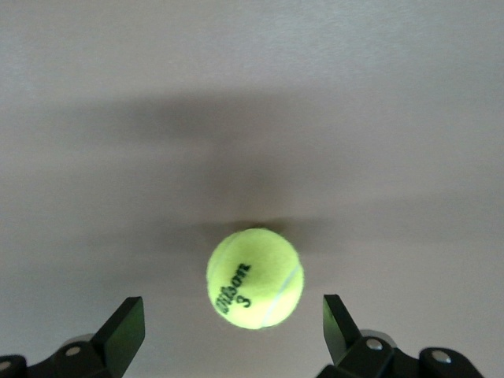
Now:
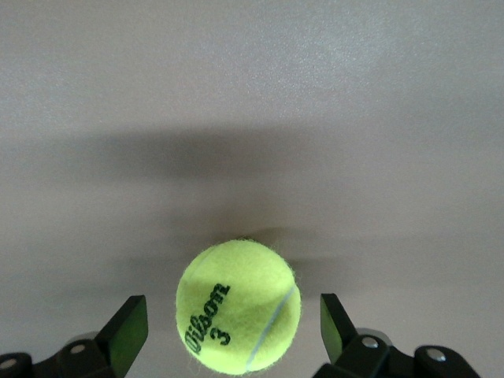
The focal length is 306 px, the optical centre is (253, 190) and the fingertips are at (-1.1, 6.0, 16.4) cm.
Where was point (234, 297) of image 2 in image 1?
[254, 273]
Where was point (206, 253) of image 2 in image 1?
[230, 239]
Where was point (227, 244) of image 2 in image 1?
[246, 232]
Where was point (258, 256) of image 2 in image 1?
[271, 242]
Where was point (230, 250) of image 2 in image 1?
[249, 237]
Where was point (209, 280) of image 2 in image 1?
[234, 261]
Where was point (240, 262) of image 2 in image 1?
[257, 247]
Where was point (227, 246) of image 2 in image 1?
[246, 234]
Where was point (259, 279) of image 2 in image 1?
[272, 260]
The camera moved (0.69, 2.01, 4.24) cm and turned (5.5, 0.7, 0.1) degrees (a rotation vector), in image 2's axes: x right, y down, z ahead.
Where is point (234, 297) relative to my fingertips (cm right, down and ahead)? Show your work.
In image 1: (254, 273)
Lens distortion: small
With the camera's turn undone = (254, 273) rotated by (-5.5, -0.7, -0.1) degrees = (250, 305)
Shift in x = 250 - 234 = 16 px
Pixels from centre = 250 - 253 = -3 px
Depth = (focal length × move right - pixels from centre × move ahead) / shift = (306 × 0.69 - (-3) × 4.24) / 16 = (211.14 - (-12.72)) / 16 = 223.86 / 16 = 14.0 cm
Right of the camera = (x - centre x) × depth / focal length = (234 - 253) × 14.0 / 306 = -0.9 cm
Down from the camera = (y - centre y) × depth / focal length = (297 - 190) × 14.0 / 306 = 4.9 cm
From the fingertips = (right, down, depth) - fingertips = (-0.9, 4.9, 14.0) - (-1.1, 6.0, 16.4) = (0.2, -1.1, -2.4) cm
Between the fingers? maybe
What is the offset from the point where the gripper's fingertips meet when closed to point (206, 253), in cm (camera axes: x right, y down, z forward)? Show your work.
In image 1: (230, 239)
Lens distortion: small
With the camera's turn undone = (230, 239) rotated by (-5.5, -0.7, -0.1) degrees = (226, 270)
Shift in x = 226 - 206 = 20 px
Pixels from centre = 226 - 253 = -27 px
Depth = (focal length × move right - pixels from centre × move ahead) / shift = (306 × 0.69 - (-27) × 4.24) / 20 = (211.14 - (-114.48)) / 20 = 325.62 / 20 = 16.3 cm
Right of the camera = (x - centre x) × depth / focal length = (206 - 253) × 16.3 / 306 = -2.5 cm
Down from the camera = (y - centre y) × depth / focal length = (253 - 190) × 16.3 / 306 = 3.4 cm
From the fingertips = (right, down, depth) - fingertips = (-2.5, 3.4, 16.3) - (-1.1, 6.0, 16.4) = (-1.4, -2.6, -0.1) cm
Between the fingers? no
